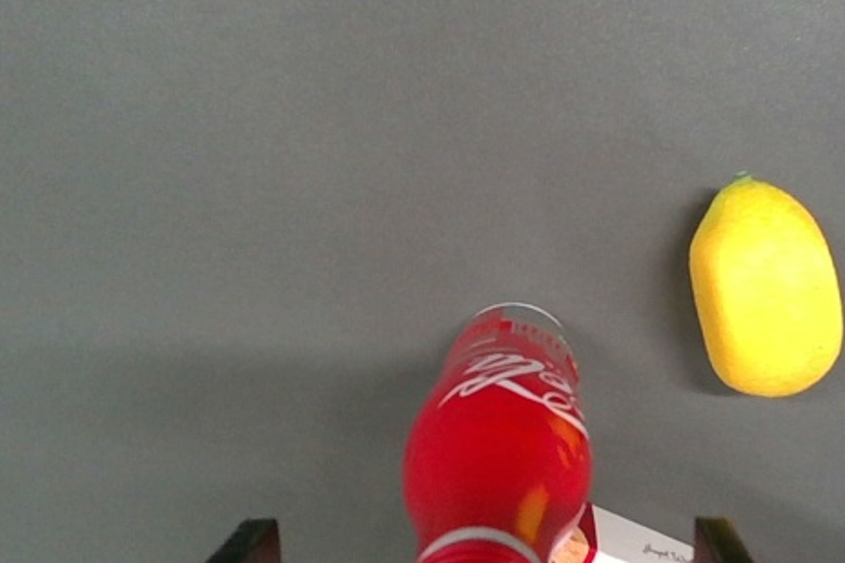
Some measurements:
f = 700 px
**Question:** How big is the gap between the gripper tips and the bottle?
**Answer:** 0.016 meters

